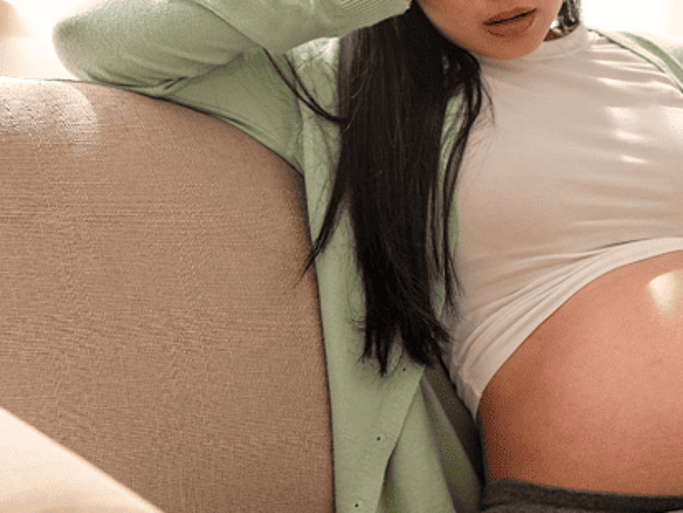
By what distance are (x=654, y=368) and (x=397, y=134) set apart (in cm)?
31

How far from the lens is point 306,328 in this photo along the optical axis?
125 centimetres

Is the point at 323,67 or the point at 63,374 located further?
the point at 323,67

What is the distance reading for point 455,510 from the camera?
4.24 feet

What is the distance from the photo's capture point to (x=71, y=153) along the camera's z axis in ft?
3.90

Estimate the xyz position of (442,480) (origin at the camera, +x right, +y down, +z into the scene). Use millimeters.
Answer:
(91, 201, 1266)

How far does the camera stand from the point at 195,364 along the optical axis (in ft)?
3.87

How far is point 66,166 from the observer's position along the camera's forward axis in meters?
1.18

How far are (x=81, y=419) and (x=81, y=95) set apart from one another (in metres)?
0.30

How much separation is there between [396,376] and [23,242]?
34 cm

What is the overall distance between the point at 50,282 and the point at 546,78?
1.71ft

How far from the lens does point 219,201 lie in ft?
4.05

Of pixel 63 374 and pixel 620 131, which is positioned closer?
pixel 63 374

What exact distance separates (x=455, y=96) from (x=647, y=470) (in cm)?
39

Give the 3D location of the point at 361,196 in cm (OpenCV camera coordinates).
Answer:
(2, -5, 125)

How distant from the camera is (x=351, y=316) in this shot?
125 cm

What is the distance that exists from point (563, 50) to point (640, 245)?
0.76 ft

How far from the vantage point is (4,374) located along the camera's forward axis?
1.11 metres

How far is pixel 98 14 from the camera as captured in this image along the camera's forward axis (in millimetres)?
1275

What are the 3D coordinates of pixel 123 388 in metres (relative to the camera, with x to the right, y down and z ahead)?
(-0.17, 0.10, 1.14)
